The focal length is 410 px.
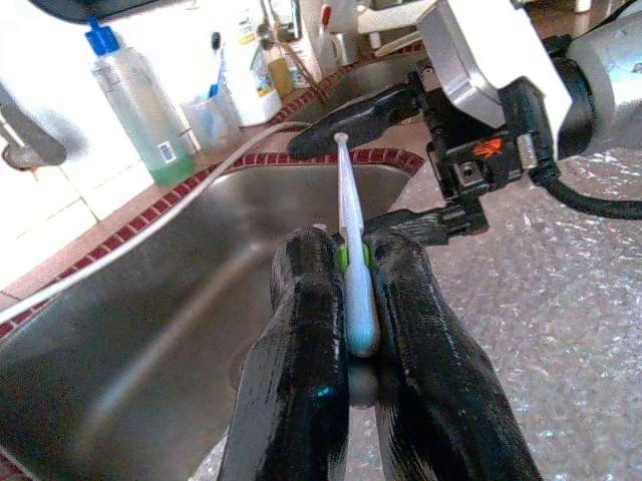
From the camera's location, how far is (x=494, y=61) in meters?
0.14

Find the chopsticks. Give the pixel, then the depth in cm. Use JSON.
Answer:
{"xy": [346, 228], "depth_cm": 10.4}

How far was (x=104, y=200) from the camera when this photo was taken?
1.773 ft

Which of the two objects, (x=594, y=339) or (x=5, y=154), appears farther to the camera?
(x=5, y=154)

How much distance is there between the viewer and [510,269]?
0.23m

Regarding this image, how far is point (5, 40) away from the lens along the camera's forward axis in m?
0.44

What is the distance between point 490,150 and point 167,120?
49.0 centimetres

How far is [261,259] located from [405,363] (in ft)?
1.85

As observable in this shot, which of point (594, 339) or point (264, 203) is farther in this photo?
point (264, 203)

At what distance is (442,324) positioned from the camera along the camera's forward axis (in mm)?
66

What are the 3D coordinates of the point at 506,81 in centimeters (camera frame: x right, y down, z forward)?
(6.4, -5.5, 14.0)

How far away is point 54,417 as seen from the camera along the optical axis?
1.314ft

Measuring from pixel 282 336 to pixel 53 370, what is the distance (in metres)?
0.46

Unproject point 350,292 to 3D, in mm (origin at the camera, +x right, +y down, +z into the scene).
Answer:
(5, 11, 81)

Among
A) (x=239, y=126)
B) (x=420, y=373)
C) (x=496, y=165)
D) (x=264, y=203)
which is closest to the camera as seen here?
(x=420, y=373)

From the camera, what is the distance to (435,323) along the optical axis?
66 mm

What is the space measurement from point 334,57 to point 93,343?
0.69 metres

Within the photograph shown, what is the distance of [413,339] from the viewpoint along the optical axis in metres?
0.06
